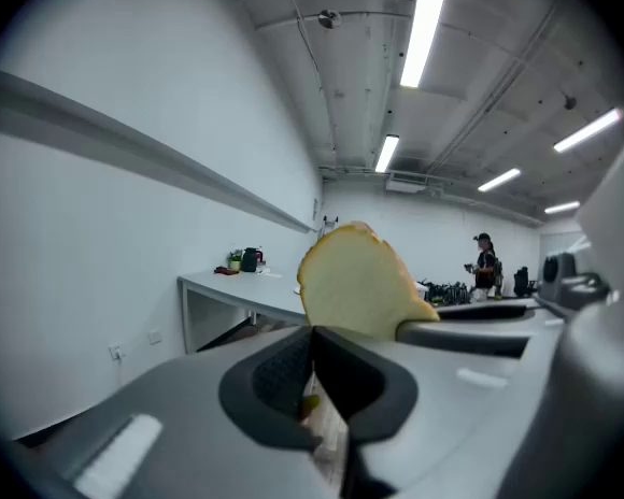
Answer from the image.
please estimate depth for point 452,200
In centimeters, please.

Roughly 358.6 centimeters

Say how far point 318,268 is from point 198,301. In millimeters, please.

Roughly 1305 millimeters

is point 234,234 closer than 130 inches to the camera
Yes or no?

Yes

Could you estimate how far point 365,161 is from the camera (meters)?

Roughly 3.390 meters

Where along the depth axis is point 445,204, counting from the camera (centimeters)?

Roughly 362.9 centimeters

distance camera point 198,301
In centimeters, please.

Roughly 104.9 centimeters

